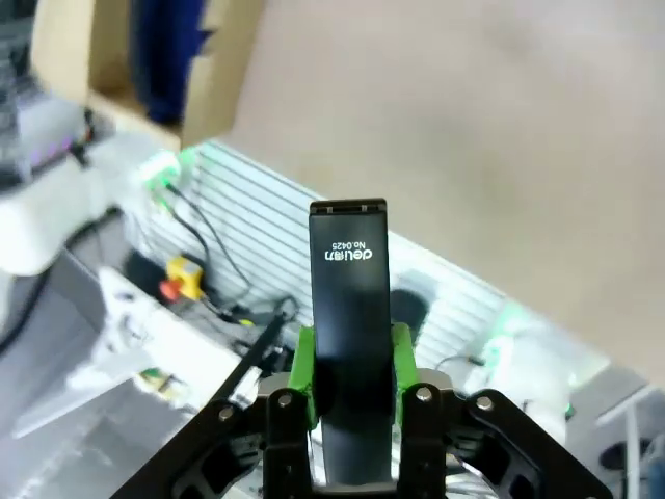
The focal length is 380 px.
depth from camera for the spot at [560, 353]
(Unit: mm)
Depth: 510 millimetres.
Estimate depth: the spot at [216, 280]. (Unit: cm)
Estimated at 82.0 centimetres.
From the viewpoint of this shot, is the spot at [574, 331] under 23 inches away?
Yep
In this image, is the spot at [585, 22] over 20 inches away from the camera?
Nope
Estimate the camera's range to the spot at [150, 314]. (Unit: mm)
Somewhere near 832 millimetres.
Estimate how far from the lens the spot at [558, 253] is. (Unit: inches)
Roughly 13.1 inches from the viewpoint.
